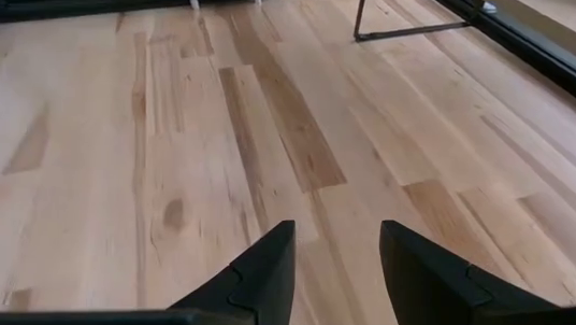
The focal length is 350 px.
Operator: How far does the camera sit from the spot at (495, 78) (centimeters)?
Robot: 43.3 cm.
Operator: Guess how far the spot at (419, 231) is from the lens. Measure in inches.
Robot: 10.8 in.
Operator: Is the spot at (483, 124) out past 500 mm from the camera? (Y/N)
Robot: N.
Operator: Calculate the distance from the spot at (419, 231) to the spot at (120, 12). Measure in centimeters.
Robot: 57.0 cm.
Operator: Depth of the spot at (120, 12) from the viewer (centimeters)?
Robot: 58.2 cm.
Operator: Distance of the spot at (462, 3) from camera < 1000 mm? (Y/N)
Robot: Y.
